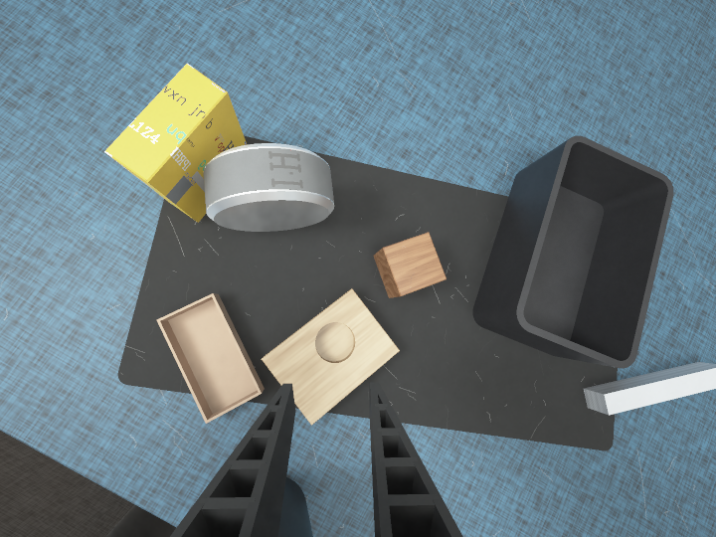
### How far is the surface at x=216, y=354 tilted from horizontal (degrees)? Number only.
0

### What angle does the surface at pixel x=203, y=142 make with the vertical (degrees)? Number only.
0

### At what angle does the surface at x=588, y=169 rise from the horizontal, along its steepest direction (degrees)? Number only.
90

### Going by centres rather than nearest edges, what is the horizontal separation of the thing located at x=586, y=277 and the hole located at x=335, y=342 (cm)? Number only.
20

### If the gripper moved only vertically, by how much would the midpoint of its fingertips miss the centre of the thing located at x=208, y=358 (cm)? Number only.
8

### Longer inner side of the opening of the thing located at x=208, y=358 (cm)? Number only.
8

